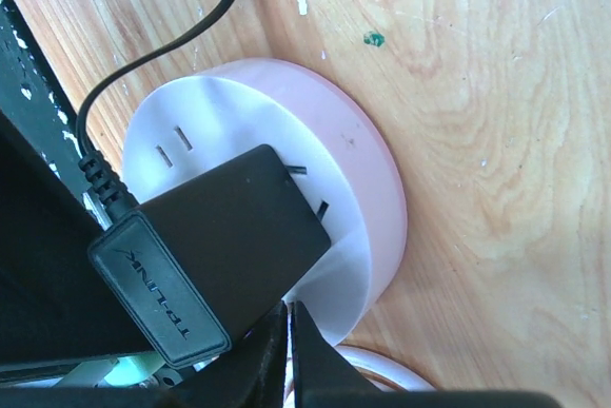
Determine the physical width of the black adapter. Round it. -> around 0.03 m
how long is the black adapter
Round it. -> around 0.05 m
